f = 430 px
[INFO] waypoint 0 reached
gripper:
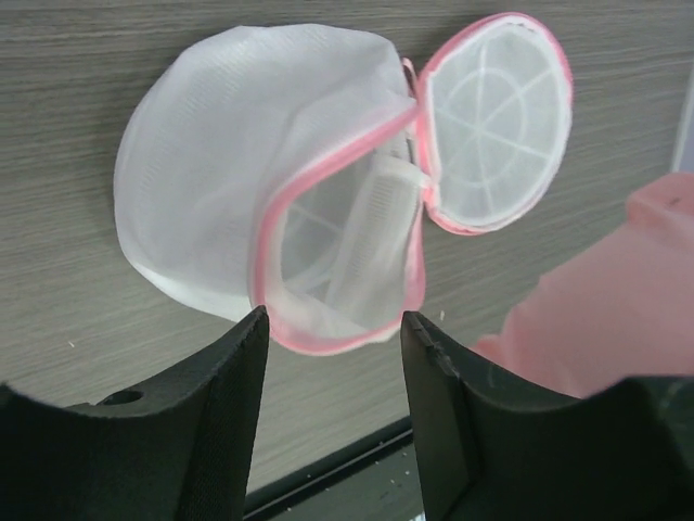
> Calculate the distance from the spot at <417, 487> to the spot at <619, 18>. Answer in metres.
The distance separating the spot at <417, 487> and the spot at <619, 18> is roughly 0.495m.
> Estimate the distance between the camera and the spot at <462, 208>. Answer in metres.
The spot at <462, 208> lies at roughly 0.348m from the camera.
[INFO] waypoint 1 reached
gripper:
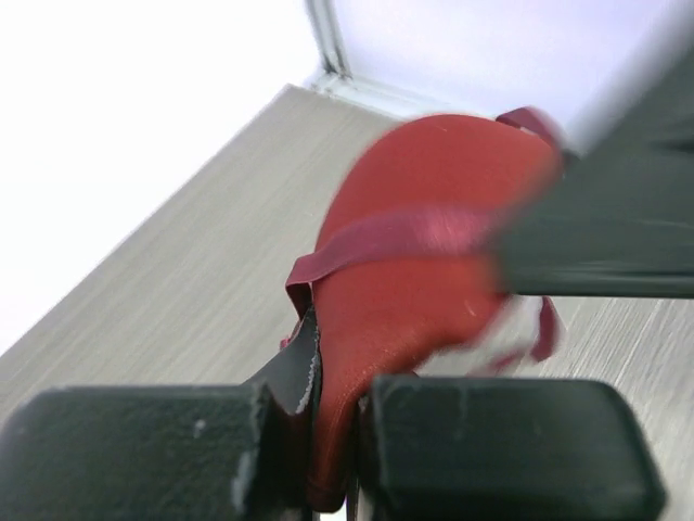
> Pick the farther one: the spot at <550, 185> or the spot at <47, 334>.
In terms of distance to the camera, between the spot at <550, 185> and the spot at <47, 334> the larger belongs to the spot at <47, 334>.
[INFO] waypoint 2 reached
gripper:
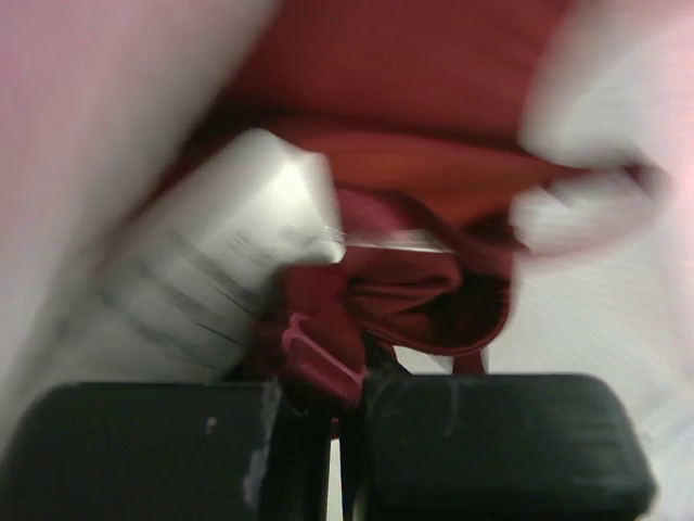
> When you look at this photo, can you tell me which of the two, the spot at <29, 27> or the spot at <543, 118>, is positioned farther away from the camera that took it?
Depth comparison of the spot at <29, 27> and the spot at <543, 118>: the farther is the spot at <543, 118>.
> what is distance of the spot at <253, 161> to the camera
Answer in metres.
The depth of the spot at <253, 161> is 0.103m.
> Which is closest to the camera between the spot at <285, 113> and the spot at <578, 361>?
In the depth comparison of the spot at <285, 113> and the spot at <578, 361>, the closer one is the spot at <285, 113>.
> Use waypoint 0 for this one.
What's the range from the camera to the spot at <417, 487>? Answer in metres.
Looking through the camera, the spot at <417, 487> is about 0.453m away.
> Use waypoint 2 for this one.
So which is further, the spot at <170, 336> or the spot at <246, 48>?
Of the spot at <170, 336> and the spot at <246, 48>, the more remote from the camera is the spot at <246, 48>.
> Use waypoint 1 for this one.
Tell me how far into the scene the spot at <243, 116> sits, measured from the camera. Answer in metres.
Measured from the camera, the spot at <243, 116> is 0.614m away.
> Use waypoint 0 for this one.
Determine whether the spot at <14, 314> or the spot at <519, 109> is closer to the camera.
For the spot at <14, 314> versus the spot at <519, 109>, closer to the camera is the spot at <14, 314>.
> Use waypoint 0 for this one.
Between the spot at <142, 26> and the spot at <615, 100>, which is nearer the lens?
The nearer to the camera, of the spot at <615, 100> and the spot at <142, 26>, is the spot at <142, 26>.
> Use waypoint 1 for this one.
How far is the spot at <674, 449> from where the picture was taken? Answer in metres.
The depth of the spot at <674, 449> is 0.309m.
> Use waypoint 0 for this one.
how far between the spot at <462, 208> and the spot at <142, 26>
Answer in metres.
The distance from the spot at <462, 208> to the spot at <142, 26> is 0.251m.
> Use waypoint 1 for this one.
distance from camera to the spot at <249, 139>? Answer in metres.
Along the camera's viewing axis, the spot at <249, 139> is 0.601m out.
